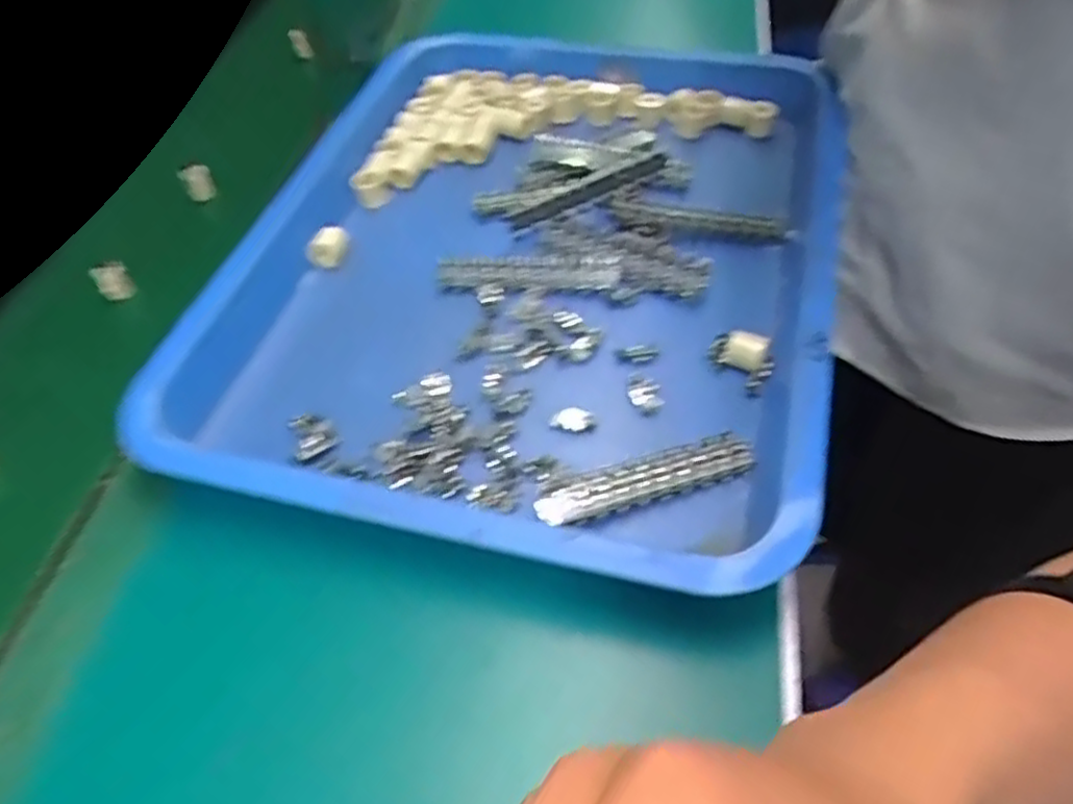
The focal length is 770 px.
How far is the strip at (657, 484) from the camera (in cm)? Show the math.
Edges: (533, 510), (754, 451)
True size ≈ 11.1 cm
Size in pixels = √((754 - 533)² + (510 - 451)²) = 229 px
Depth = focal length × true size / size in pixels = 770 × 11.1 / 229 = 37.3 cm
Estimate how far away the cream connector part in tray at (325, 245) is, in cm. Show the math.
Edges: (306, 246), (348, 246)
True size ≈ 2.7 cm
Size in pixels = 348 - 306 = 42 px
Depth = focal length × true size / size in pixels = 770 × 2.7 / 42 = 49.5 cm
